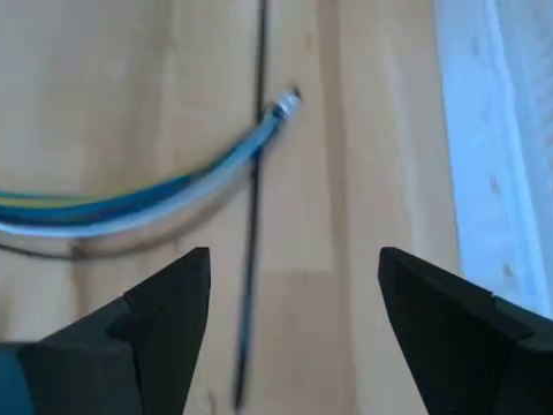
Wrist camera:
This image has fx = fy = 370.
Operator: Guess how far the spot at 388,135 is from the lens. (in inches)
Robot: ~9.0 inches.
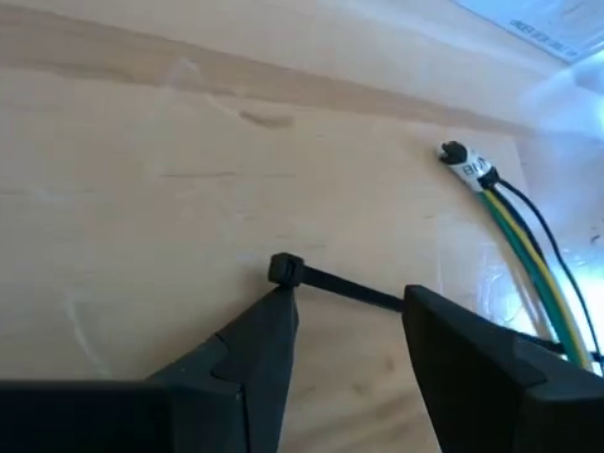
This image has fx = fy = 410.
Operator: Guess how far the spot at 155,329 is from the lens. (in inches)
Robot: ~3.5 inches.
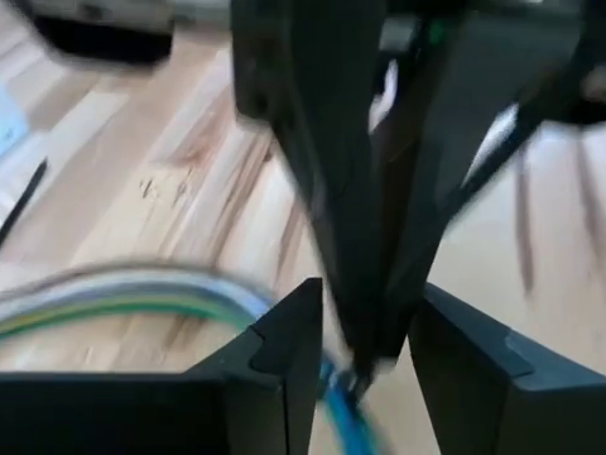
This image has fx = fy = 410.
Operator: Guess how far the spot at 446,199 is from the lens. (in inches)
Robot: ~4.3 inches.
